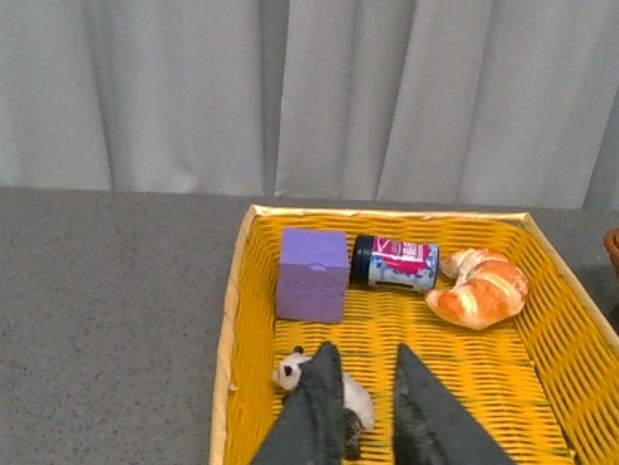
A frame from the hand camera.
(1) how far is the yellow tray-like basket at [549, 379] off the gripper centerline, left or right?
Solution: right 7.4 in
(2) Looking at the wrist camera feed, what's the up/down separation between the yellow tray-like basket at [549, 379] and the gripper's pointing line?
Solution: down 10.1 in
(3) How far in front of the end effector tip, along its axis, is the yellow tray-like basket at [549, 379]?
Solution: ~11.0 in
